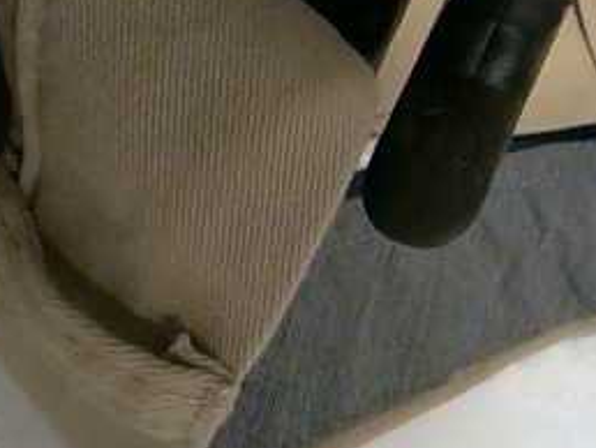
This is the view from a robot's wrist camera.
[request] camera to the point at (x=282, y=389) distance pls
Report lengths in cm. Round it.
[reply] The depth is 16 centimeters.
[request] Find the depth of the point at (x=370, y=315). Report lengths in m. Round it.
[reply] About 0.18 meters from the camera.
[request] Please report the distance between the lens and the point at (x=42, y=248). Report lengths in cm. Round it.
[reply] Around 12 centimeters.
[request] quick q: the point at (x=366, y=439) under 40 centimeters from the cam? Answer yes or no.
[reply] Yes
